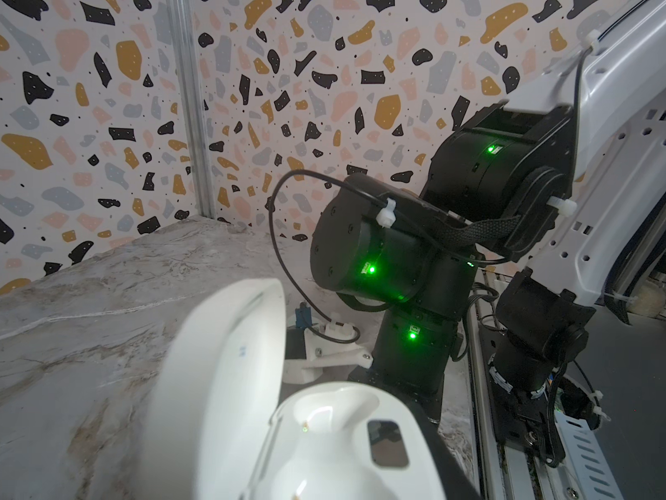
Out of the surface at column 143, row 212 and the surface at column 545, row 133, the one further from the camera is the surface at column 143, row 212.
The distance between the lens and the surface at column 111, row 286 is 49 centimetres.
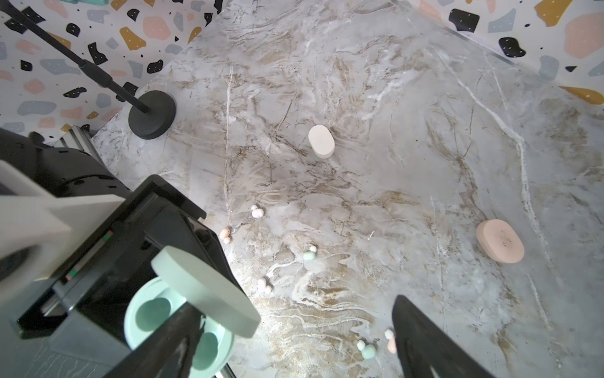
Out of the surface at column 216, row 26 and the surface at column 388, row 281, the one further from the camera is the surface at column 216, row 26.
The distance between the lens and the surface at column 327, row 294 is 35 centimetres.
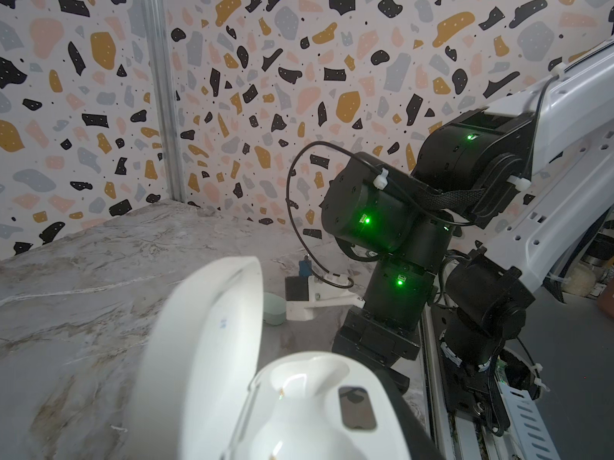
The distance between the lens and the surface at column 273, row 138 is 69 centimetres.
